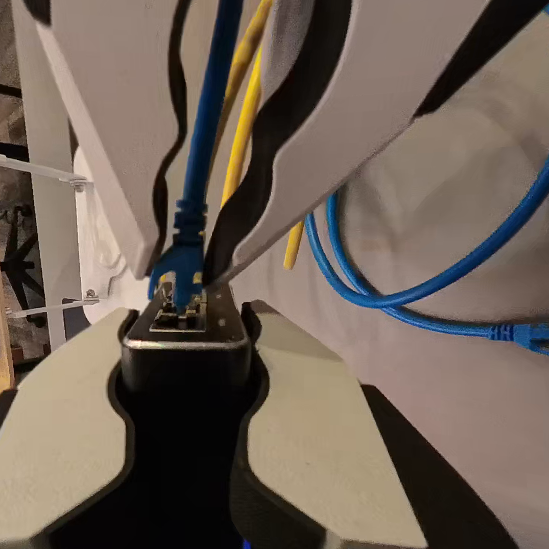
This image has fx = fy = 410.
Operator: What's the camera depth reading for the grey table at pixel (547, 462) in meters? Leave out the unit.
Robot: 0.238
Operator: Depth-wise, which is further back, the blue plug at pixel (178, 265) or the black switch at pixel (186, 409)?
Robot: blue plug
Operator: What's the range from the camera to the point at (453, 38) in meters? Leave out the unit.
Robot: 0.079
